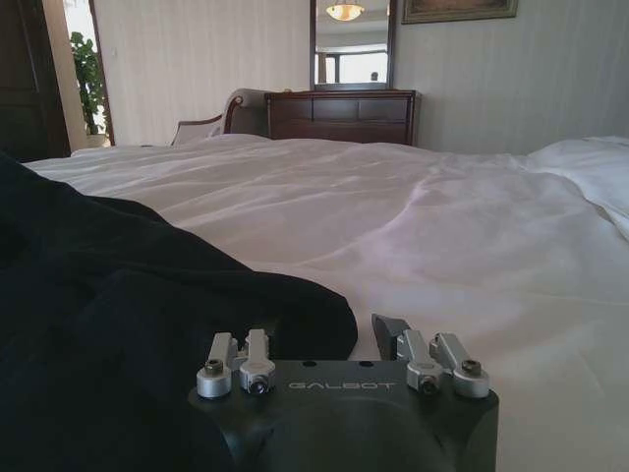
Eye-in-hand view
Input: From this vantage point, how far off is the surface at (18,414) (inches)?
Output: Somewhere near 6.0in.
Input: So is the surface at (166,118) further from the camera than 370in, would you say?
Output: No
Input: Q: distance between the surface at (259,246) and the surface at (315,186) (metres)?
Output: Straight line: 0.249m.
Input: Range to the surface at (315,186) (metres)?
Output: Around 0.591m.
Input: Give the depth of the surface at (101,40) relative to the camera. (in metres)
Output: The surface at (101,40) sits about 3.927m away.
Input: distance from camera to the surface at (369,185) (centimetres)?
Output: It's about 64.1cm away.
